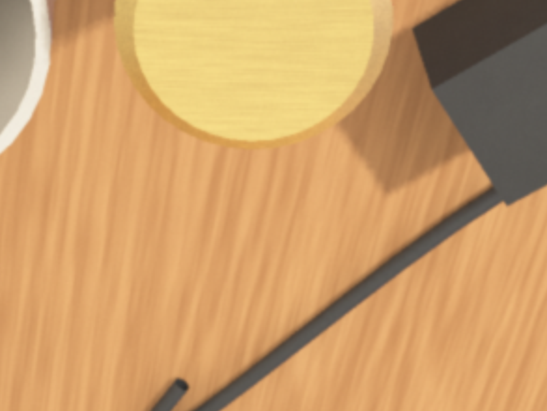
Of the cube located at (527,79) and point (267,21), the camera is farther from the cube located at (527,79).
The vector from the cube located at (527,79) to point (267,21) has a length of 12.7 centimetres.
distance from point (478,12) to point (105,204) is roughly 13.7 centimetres
Measured from the camera, point (456,367) is 43.4 centimetres away.
The depth at point (105,204) is 39.6 centimetres.
Looking at point (129,210) and point (322,49), the one further back is point (129,210).
The camera sees point (544,396) at a depth of 44.1 centimetres.
Point (478,12) has a depth from the camera of 34.8 centimetres.
